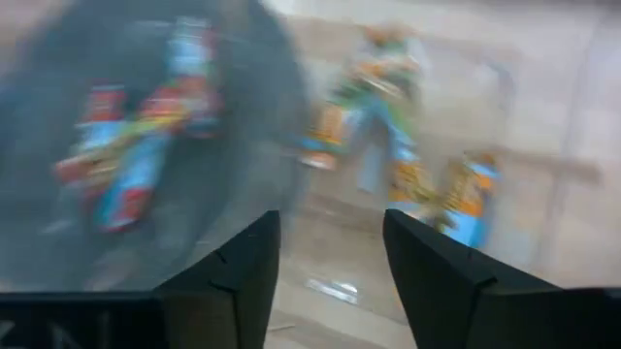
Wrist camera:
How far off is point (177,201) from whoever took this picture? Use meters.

about 0.292 m

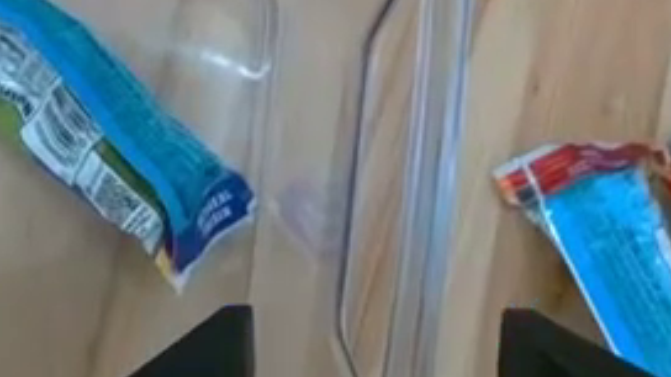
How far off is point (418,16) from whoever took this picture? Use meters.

about 0.229 m

